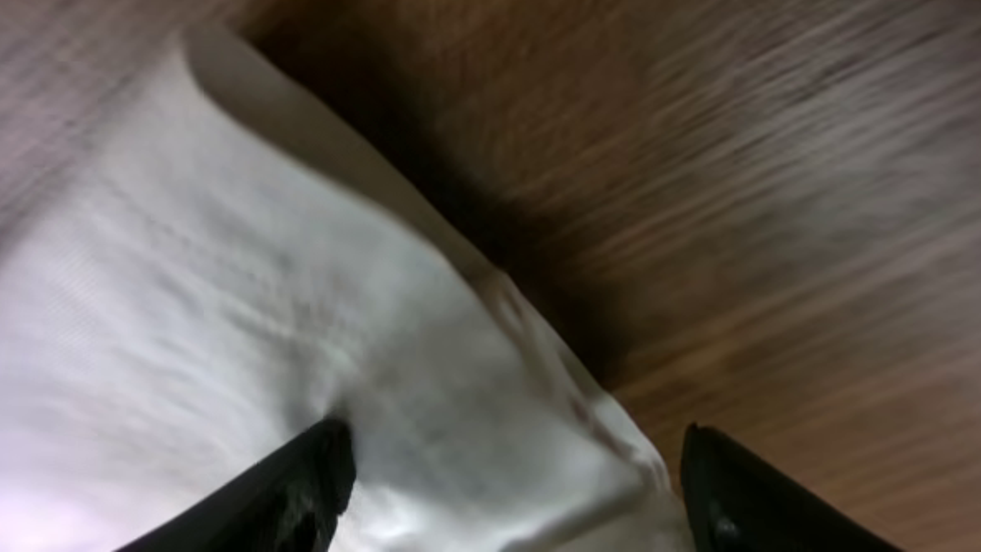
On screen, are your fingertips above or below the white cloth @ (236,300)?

below

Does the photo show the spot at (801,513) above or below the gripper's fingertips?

below

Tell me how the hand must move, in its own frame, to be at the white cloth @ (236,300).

left: 4.6 cm, then up: 2.7 cm, then forward: 0.5 cm

